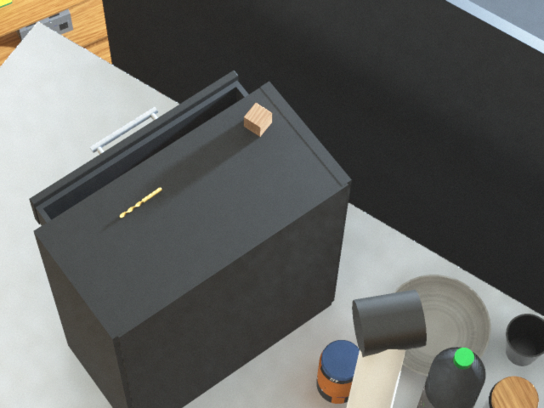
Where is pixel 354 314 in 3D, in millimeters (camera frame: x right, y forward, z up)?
(112, 2103, -149)

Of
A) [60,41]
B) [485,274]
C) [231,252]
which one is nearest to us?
[231,252]

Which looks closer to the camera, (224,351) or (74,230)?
(74,230)

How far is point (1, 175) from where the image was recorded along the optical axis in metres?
2.857

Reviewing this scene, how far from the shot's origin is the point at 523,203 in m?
2.908

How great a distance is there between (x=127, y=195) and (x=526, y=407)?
2.461 feet

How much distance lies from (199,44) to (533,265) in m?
0.802

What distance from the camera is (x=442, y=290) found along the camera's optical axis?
2755 millimetres

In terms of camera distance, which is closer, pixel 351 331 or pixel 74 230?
pixel 74 230

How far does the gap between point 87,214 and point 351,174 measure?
1.047 meters

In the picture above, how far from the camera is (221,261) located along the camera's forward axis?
2.258 metres

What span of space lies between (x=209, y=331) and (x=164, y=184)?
27.0 centimetres

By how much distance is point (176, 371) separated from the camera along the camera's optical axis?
2.497 metres

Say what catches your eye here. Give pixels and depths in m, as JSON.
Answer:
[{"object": "bottle", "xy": [453, 380], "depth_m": 2.426}, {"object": "cup", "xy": [524, 339], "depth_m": 2.735}]

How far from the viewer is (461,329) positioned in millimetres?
2741

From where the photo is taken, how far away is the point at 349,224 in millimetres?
2827

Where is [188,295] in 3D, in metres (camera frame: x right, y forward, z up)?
(-0.121, 2.250, -0.132)

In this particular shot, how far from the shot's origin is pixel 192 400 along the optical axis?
268.2 cm
